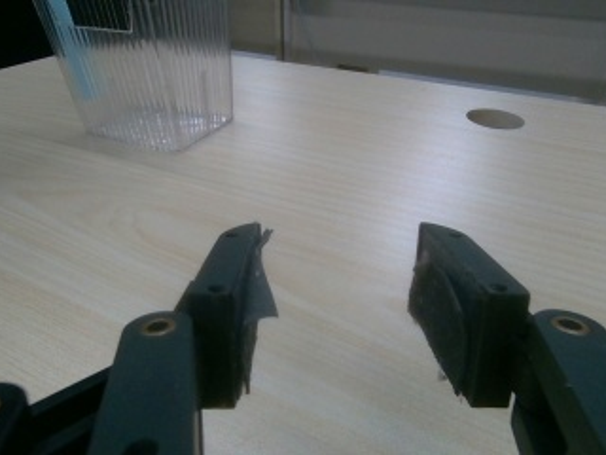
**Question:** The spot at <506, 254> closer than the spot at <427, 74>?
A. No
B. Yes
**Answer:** B.

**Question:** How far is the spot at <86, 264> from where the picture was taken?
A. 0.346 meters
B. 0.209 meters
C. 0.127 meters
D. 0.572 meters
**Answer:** B.

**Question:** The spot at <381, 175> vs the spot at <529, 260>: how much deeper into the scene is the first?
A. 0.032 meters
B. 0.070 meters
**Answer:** B.

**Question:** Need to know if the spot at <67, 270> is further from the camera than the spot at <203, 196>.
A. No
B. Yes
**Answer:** A.

